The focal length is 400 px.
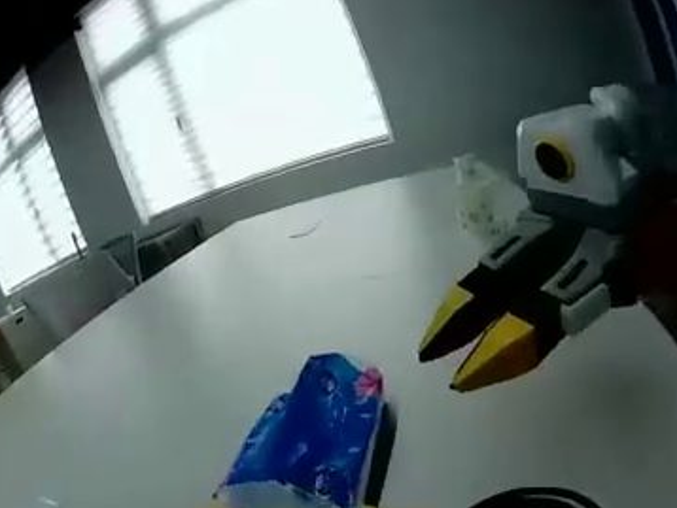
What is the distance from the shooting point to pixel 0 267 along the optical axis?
10.352ft

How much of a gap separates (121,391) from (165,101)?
91.84 inches

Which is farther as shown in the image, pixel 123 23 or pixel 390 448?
pixel 123 23

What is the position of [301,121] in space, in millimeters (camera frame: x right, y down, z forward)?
(-197, -757, 2188)

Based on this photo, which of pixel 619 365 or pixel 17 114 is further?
pixel 17 114

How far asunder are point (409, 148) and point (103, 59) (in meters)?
2.208

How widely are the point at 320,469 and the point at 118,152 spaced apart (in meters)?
2.805

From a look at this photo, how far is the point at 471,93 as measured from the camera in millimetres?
1882

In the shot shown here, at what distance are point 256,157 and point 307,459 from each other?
2256mm

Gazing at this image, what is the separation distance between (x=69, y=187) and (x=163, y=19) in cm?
147.1

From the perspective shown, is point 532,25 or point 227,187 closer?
point 532,25

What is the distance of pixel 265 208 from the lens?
234.7 cm

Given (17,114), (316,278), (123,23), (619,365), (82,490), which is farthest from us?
(17,114)

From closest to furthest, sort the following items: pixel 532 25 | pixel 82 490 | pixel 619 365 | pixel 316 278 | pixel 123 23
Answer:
1. pixel 619 365
2. pixel 82 490
3. pixel 316 278
4. pixel 532 25
5. pixel 123 23

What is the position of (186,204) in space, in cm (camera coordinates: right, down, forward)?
(-97.3, -34.2, 246.2)

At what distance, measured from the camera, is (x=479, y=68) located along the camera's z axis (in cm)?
182.9

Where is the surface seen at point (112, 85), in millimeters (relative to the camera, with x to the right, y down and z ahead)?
(-1536, -1263, 2334)

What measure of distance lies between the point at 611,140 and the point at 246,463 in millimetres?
278

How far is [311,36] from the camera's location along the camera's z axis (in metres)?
2.008

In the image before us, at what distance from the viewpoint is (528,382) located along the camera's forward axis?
0.281 metres

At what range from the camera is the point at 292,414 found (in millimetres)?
246

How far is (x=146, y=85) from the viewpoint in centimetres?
229.2

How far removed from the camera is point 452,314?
21.4 cm
